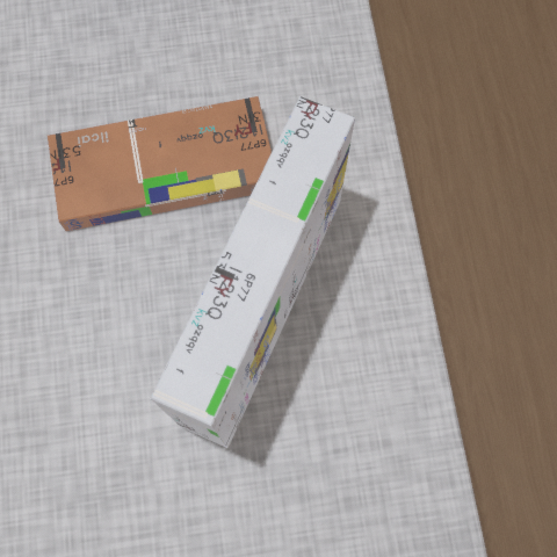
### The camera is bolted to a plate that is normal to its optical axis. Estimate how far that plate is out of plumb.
72 deg

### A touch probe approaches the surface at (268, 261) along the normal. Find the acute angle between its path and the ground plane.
90 deg

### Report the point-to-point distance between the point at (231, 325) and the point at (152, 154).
19.7 centimeters

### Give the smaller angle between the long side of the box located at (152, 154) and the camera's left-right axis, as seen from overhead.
12 deg

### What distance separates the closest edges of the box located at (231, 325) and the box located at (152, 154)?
1.1 centimeters

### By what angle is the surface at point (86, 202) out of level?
0 deg

